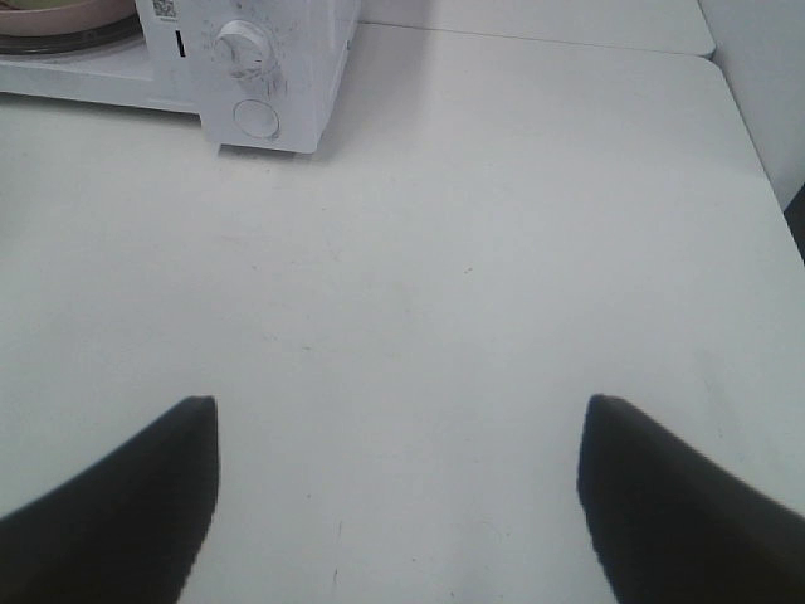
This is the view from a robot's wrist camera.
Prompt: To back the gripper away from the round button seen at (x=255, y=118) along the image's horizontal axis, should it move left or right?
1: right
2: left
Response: 1

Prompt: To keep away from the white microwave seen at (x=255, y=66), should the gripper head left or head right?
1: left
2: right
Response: 2

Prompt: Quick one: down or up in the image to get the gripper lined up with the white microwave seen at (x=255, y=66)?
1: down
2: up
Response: 2

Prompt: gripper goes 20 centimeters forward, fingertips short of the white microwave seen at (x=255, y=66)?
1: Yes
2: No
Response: 1

